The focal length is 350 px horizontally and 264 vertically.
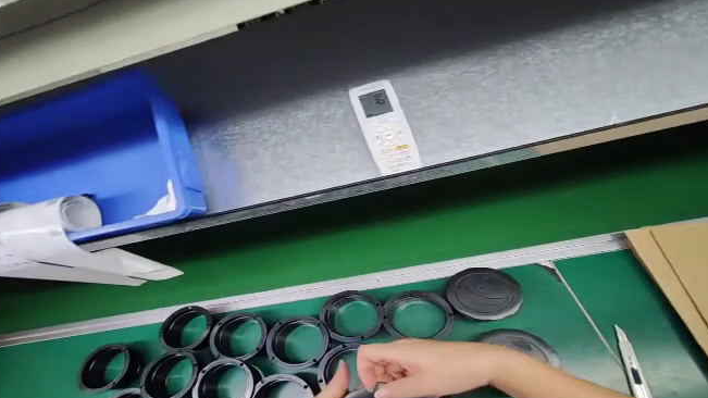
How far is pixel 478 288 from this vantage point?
1.922 feet

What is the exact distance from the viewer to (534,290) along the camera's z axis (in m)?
0.62

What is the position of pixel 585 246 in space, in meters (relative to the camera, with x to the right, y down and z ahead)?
(0.433, 0.122, 0.664)

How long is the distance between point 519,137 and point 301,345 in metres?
0.62

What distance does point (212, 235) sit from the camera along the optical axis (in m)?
1.05

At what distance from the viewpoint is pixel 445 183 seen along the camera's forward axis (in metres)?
0.89

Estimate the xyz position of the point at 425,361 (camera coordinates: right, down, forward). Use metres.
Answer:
(0.067, 0.202, 0.308)

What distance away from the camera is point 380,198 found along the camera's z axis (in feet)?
3.02

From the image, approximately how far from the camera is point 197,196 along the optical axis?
0.43 metres

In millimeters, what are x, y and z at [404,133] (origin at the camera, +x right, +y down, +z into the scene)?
(57, -97, 417)

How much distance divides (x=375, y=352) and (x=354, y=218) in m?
0.63

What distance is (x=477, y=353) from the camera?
0.998ft

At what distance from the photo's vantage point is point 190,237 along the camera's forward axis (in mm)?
1077

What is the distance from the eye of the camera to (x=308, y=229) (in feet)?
3.25
